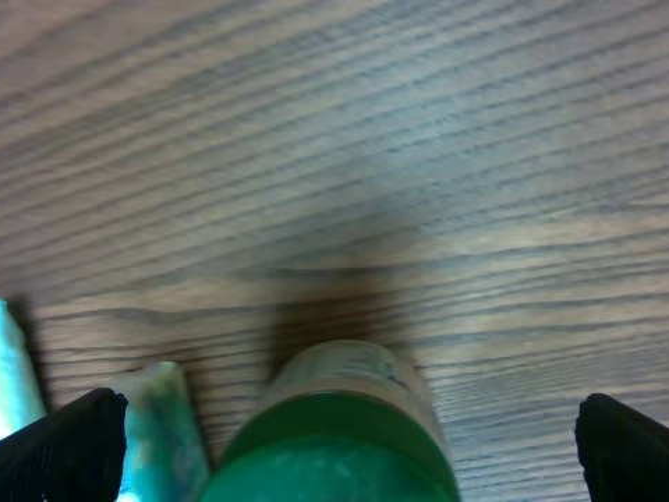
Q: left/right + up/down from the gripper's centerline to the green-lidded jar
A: left by 4 mm; down by 7 mm
